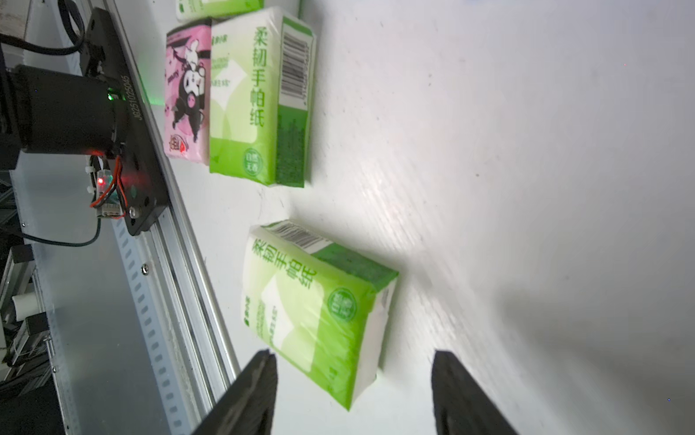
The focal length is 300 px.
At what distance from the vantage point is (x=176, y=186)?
23.7 cm

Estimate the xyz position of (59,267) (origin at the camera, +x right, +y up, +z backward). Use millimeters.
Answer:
(-435, -69, -448)

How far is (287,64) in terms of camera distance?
13.2 cm

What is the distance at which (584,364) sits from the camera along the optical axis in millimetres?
102

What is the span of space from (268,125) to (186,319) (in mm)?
193

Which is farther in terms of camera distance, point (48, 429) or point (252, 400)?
point (48, 429)

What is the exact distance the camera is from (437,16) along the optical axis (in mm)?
112

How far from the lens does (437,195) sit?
0.399 ft

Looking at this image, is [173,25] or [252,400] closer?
[252,400]

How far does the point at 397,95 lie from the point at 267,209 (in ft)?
0.322

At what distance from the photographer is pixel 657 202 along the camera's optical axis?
87 millimetres

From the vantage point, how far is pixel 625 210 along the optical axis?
9.1 centimetres

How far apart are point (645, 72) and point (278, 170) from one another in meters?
0.134

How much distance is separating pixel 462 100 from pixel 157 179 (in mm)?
239

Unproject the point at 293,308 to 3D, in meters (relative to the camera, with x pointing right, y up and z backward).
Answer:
(-0.024, -0.037, -0.133)

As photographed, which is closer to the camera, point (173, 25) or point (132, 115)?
point (173, 25)

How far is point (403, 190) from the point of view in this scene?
12.9 centimetres

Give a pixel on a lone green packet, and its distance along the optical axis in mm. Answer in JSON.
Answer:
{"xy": [316, 307], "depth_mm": 126}
